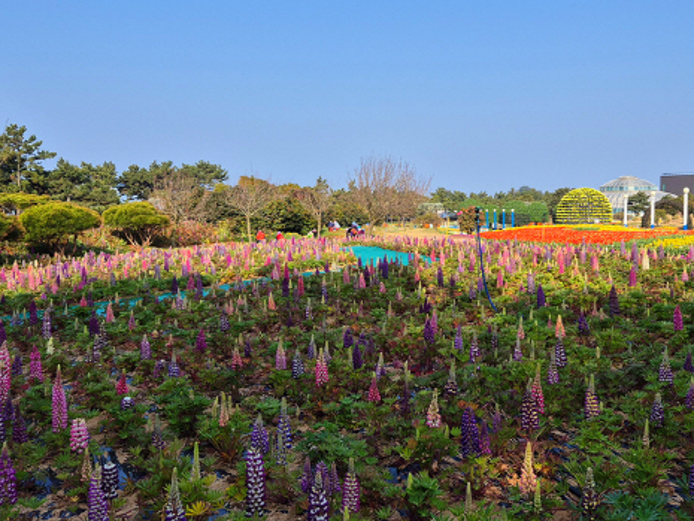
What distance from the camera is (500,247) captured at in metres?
16.8

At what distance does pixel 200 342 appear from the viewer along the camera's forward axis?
7.38 m

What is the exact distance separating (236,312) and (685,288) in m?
7.84

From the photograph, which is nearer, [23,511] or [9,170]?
[23,511]

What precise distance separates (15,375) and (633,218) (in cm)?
6569

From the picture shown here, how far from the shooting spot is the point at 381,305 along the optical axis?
32.5 feet

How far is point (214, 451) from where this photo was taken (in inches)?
196

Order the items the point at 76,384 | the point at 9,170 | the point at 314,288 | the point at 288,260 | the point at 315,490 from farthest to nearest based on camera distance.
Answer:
1. the point at 9,170
2. the point at 288,260
3. the point at 314,288
4. the point at 76,384
5. the point at 315,490

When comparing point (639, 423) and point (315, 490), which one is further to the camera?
point (639, 423)

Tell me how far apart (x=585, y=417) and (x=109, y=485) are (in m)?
3.47

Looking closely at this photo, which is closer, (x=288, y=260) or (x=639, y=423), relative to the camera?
(x=639, y=423)

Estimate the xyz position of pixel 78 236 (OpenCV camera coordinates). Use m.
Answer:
(-11.67, -1.05, 27.53)

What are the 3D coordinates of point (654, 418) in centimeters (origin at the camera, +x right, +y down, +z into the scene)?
(241, 125, 430)

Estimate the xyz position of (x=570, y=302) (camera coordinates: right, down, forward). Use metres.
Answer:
(3.61, 0.68, 9.01)

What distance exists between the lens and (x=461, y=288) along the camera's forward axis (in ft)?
36.2

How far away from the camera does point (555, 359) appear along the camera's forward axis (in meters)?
5.73

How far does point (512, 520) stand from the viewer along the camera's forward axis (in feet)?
11.2

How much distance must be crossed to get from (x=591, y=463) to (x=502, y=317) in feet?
14.3

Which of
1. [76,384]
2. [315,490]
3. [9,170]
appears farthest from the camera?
[9,170]

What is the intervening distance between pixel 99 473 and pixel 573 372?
4.32m

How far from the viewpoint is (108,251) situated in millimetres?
25254

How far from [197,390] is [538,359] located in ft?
11.8

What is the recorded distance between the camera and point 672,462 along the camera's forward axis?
4.11m
